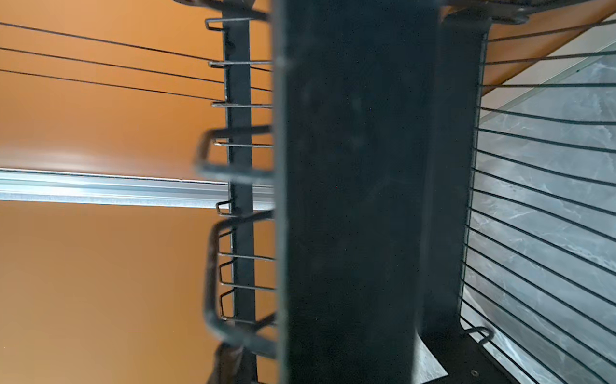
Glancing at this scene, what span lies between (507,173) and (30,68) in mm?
481

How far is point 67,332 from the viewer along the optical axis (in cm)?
55.8

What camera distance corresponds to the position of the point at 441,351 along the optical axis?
1.025 ft

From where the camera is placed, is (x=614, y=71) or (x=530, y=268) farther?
(x=530, y=268)

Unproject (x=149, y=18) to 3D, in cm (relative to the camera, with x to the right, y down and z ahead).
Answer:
(-13.1, -13.5, 25.2)

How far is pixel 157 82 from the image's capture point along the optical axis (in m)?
0.337

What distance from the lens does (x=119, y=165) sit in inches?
22.41

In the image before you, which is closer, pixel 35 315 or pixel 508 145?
pixel 508 145

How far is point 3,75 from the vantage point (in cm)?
31.6

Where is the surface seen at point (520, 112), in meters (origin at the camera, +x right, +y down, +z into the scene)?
(0.201, -0.072, 0.307)

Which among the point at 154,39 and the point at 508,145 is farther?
the point at 508,145

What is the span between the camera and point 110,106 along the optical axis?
0.378m

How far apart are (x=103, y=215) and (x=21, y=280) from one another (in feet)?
0.495

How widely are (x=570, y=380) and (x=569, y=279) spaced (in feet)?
0.235

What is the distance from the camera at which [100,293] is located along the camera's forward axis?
0.589 meters

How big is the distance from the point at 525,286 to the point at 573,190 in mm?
91

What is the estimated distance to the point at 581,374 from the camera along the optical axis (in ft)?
0.870

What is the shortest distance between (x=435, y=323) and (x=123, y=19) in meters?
0.379

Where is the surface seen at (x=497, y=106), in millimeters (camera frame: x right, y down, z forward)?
(195, -85, 333)

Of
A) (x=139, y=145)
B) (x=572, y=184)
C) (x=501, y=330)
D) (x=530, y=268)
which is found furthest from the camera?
(x=139, y=145)

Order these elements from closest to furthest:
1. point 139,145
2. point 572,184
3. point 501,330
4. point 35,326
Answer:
point 572,184 → point 501,330 → point 139,145 → point 35,326

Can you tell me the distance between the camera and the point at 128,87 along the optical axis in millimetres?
344

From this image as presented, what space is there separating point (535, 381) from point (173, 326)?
1.781 feet
